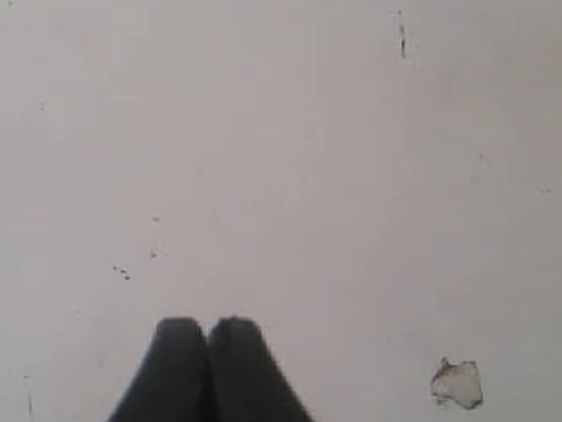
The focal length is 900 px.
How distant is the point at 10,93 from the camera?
1.418 ft

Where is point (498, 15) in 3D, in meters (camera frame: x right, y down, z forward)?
(0.127, -0.115, 0.542)

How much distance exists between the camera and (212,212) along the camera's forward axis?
0.407 meters

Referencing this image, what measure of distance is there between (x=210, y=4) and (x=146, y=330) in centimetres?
21.9

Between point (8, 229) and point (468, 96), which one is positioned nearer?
point (8, 229)

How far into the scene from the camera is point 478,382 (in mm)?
377

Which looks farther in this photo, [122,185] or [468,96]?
[468,96]

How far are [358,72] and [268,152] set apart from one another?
0.271 ft

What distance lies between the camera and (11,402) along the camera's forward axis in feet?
1.091

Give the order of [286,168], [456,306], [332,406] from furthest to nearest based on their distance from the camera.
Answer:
[286,168] > [456,306] > [332,406]

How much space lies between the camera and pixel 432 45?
51.3cm

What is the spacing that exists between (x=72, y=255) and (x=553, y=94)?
0.277 m

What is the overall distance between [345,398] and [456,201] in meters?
0.125

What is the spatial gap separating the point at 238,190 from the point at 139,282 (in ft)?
0.231

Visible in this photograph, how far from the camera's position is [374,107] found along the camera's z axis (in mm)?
472

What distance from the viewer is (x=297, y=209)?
0.418 meters

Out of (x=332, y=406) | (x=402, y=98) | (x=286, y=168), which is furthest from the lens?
(x=402, y=98)

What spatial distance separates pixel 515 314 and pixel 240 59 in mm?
188

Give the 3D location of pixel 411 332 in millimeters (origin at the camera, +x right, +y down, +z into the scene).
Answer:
(53, 50, 386)

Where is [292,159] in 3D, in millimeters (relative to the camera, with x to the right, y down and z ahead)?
(5, -25, 438)

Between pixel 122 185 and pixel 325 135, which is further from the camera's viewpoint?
pixel 325 135

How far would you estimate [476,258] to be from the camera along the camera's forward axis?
1.372 ft

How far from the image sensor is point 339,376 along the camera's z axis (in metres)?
0.366
